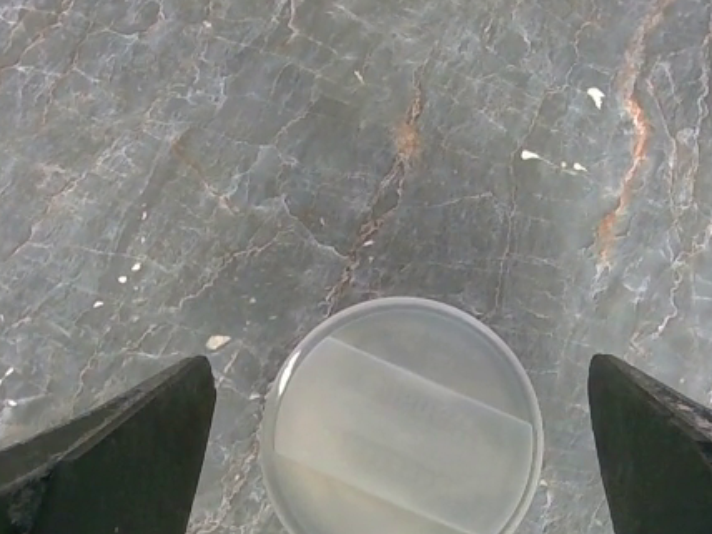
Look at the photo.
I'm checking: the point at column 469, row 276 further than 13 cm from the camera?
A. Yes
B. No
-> A.
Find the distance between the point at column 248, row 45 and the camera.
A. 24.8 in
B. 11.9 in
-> B.
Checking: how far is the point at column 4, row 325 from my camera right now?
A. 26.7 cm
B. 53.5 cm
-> A.
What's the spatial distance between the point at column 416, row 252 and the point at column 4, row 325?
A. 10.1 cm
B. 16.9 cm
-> B.
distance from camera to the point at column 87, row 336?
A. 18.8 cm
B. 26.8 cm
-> B.
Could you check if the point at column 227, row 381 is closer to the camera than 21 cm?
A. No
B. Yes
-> A.
